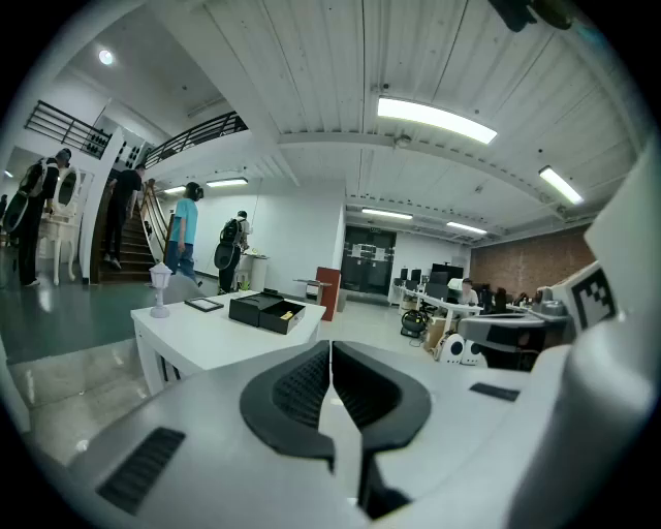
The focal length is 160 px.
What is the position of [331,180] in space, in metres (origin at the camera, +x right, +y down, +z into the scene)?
(0.024, -1.905, 3.223)

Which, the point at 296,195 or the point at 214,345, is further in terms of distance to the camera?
the point at 296,195

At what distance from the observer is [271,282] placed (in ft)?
10.752

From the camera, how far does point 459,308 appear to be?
5.980 ft

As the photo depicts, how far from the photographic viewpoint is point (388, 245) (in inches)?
196.49

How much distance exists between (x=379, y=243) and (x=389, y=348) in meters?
3.617

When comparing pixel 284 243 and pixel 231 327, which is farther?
pixel 284 243

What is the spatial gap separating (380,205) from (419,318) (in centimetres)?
282.7

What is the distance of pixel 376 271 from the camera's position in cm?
497.9

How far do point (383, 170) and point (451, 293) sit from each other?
2.494 m

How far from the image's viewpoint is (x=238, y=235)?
2586 millimetres

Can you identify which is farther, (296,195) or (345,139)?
(296,195)

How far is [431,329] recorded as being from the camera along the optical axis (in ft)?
6.631

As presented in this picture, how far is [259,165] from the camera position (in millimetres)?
2853

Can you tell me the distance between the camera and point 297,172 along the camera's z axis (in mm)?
3010

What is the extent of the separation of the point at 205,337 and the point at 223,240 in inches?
108.92

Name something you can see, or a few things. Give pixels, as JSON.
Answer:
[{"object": "box", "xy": [266, 311]}]

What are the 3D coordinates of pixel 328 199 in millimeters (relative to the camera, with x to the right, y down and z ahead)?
(-22, -1421, 3214)
